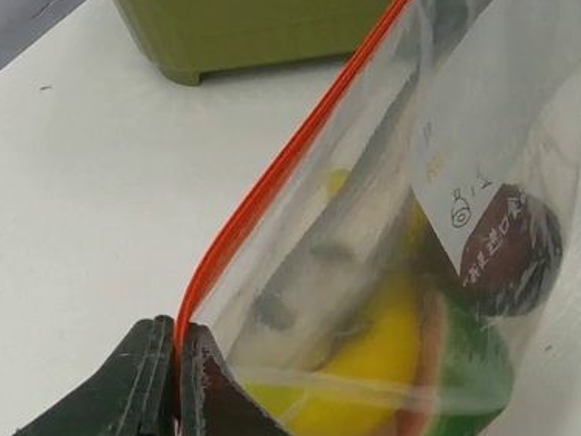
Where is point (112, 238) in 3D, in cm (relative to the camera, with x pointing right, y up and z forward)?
(-13.8, -1.6, 50.4)

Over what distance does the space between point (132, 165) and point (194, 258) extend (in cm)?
11.5

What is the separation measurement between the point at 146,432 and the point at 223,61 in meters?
0.496

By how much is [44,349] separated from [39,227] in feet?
0.374

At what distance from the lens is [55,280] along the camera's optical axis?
0.490 m

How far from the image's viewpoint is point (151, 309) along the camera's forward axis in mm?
461

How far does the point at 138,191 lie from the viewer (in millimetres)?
528

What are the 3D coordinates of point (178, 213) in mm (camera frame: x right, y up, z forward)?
(-86, 3, 507)

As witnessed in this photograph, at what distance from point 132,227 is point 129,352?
0.401 m

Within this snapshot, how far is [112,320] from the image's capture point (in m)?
0.461

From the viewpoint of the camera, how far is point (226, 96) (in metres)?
0.570

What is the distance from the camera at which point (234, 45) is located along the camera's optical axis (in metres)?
0.544

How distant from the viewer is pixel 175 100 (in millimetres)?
582

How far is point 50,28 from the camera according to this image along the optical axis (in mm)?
695

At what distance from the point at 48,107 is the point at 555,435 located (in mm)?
488

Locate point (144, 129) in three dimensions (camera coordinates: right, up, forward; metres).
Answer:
(-0.125, 0.075, 0.566)

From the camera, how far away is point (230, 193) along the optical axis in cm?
51.0
